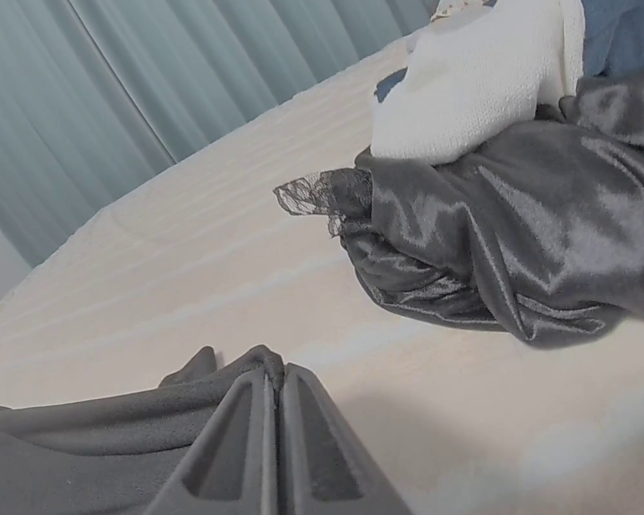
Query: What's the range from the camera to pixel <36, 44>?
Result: 108.0 centimetres
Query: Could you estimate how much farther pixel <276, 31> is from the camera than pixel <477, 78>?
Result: 101.9 centimetres
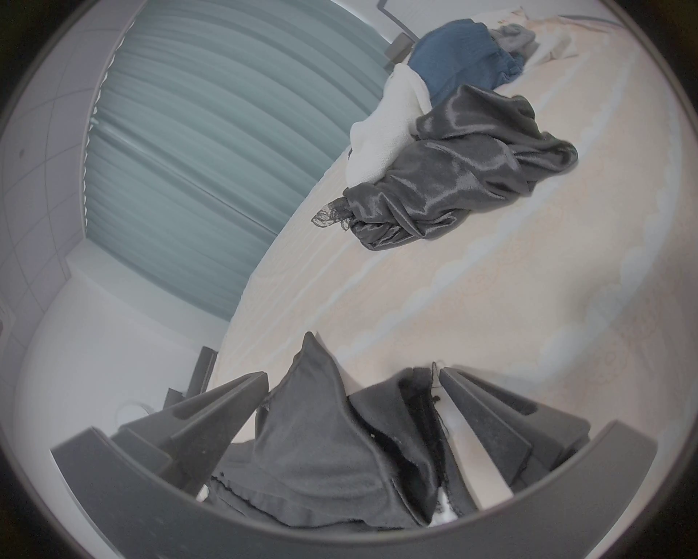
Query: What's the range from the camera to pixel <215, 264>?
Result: 175.1 centimetres
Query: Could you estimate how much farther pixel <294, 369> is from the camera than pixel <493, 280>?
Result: 11.3 centimetres
